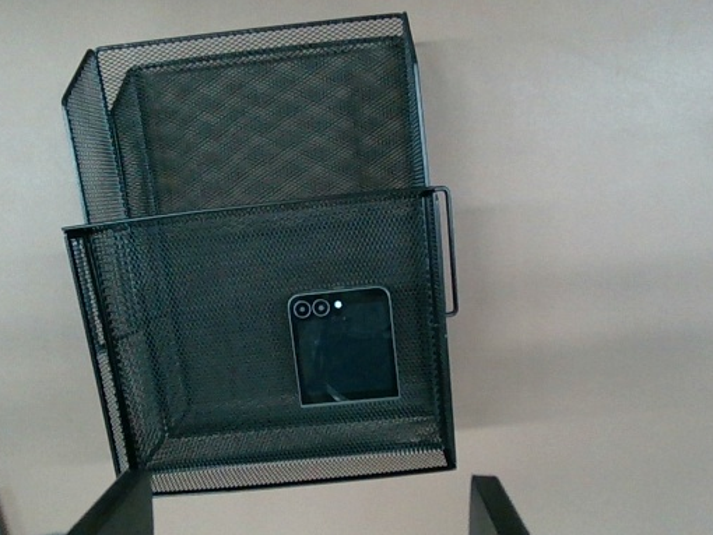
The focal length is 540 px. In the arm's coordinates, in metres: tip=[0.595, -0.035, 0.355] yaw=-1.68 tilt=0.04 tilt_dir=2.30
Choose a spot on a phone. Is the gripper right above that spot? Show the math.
Phone: at (343, 330)
Going straight down, the gripper lands at: (342, 330)
Error right in the picture: about 0.001 m
Error up in the picture: about 0.000 m
Picture right, in the arm's axes = (cos(yaw), sin(yaw)) = (cos(-1.68), sin(-1.68)) = (-0.109, -0.994)
Picture up, in the arm's axes = (-sin(yaw), cos(yaw)) = (0.994, -0.109)
Move = error right * picture right + error up * picture up = 0.001 * (-0.109, -0.994) + 0.000 * (0.994, -0.109) = (0.000, -0.001) m
Target = tip + move = (0.595, -0.035) + (0.000, -0.001) = (0.595, -0.036) m
Length of the move = sqrt(0.000^2 + (-0.001)^2) = 0.001 m
Lined up (within 0.02 m)? 0.001 < 0.02, so yes
